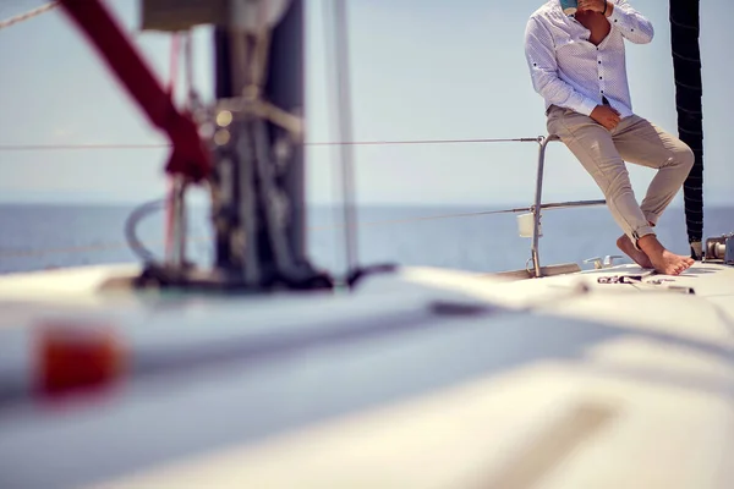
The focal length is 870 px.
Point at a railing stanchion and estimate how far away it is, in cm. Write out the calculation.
Pixel: (538, 203)
Edges: (536, 278), (543, 137)
Span in pixels = sqrt((543 - 536)^2 + (278 - 137)^2) = 141 px
Actual span ≈ 62.1 cm
Distance = focal length * actual span / span in pixels = 870 * 62.1 / 141 = 383.2 cm
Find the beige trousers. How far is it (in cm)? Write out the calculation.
Pixel: (614, 169)
Edges: (552, 105), (670, 201)
Span in pixels = sqrt((670 - 552)^2 + (201 - 105)^2) = 152 px
Actual span ≈ 62.6 cm
Distance = focal length * actual span / span in pixels = 870 * 62.6 / 152 = 358.3 cm
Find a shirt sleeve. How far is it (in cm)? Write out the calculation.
Pixel: (549, 71)
Edges: (527, 22), (579, 113)
Span in pixels = sqrt((579 - 527)^2 + (113 - 22)^2) = 105 px
Actual span ≈ 42.5 cm
Distance = focal length * actual span / span in pixels = 870 * 42.5 / 105 = 352.1 cm
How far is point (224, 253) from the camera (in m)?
2.101
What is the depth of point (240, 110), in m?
2.089
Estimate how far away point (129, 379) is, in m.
1.678
